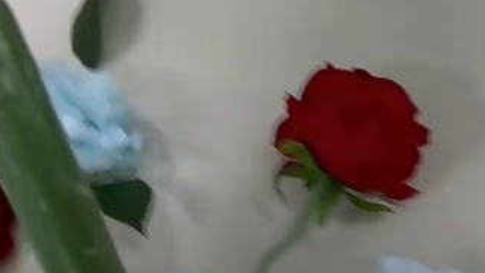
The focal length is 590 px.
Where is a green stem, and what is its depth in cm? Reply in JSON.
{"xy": [311, 213], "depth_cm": 38.0}
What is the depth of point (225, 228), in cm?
40.6
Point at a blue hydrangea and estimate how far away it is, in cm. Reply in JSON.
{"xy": [97, 119], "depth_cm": 41.8}
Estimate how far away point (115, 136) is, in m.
0.42
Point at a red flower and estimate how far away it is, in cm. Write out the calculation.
Location: (365, 133)
Endpoints: (286, 106), (419, 150)
Span in the image = √((419 − 286)² + (150 − 106)²) = 140 px
Actual span ≈ 7.9 cm
Depth = focal length × actual span / span in the image = 590 × 7.9 / 140 = 33.3 cm
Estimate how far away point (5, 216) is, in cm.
48.6
